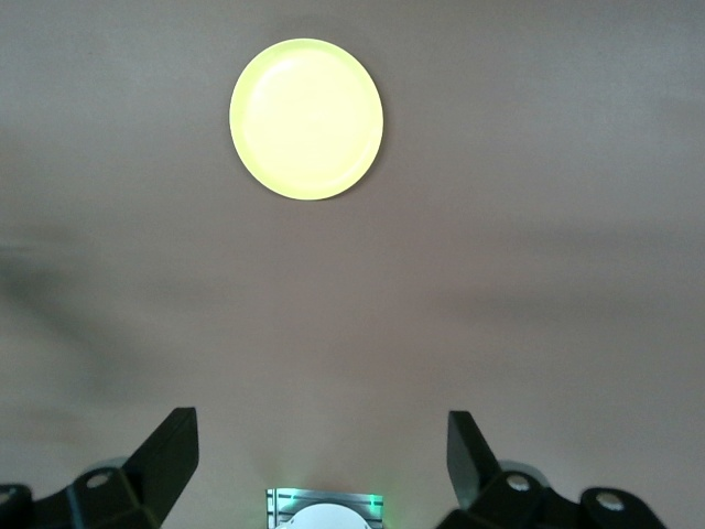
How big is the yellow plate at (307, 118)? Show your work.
Real size ≈ 18.7 cm
Opposite edges: (306, 39), (306, 200)
Apparent size = 200 - 39 = 161 px
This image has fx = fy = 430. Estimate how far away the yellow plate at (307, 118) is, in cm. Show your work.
Distance = focal length · real size / apparent size = 430 · 18.7 / 161 = 49.9 cm
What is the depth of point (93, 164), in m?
0.55
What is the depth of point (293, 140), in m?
0.53
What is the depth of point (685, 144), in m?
0.52
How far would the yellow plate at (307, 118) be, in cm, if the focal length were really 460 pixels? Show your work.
Distance = focal length · real size / apparent size = 460 · 18.7 / 161 = 53.4 cm
